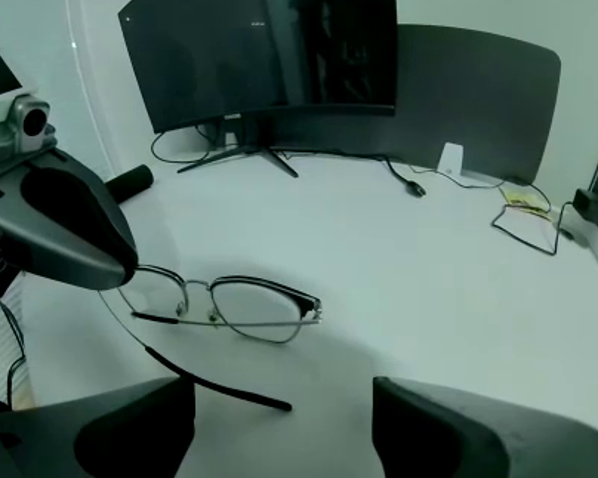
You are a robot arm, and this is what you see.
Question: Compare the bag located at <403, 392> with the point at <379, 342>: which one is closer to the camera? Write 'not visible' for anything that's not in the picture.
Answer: not visible

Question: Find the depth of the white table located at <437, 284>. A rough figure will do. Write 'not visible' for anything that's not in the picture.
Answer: approximately 17cm

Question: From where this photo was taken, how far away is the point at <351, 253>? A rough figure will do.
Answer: approximately 22cm

